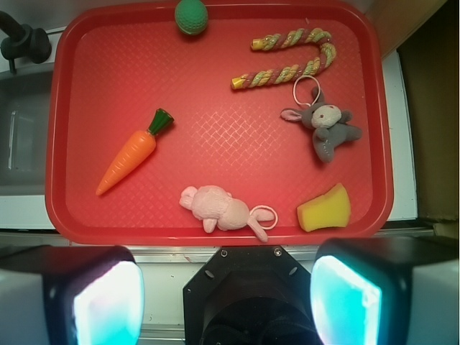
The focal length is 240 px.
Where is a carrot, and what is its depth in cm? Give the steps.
Pixel: (129, 157)
Edge pixels: (97, 195), (168, 113)
Apparent size = √((168 - 97)² + (195 - 113)²) = 108 px
Real size ≈ 14.0 cm
Distance = focal length × real size / apparent size = 240 × 14.0 / 108 = 31.1 cm
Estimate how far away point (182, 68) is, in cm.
32.0
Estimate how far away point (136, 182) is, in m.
0.309
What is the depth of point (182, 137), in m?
0.313
